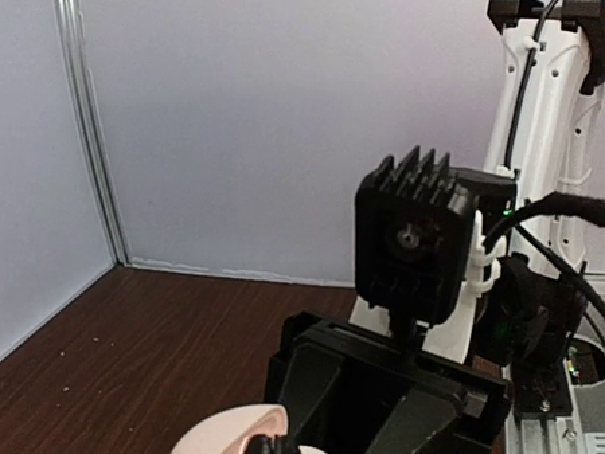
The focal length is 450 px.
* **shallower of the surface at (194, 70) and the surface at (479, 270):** The surface at (479, 270)
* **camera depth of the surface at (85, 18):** 29 in
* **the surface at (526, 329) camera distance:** 10 in
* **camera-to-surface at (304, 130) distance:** 27 in
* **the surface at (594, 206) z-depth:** 4 in
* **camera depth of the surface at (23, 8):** 25 in
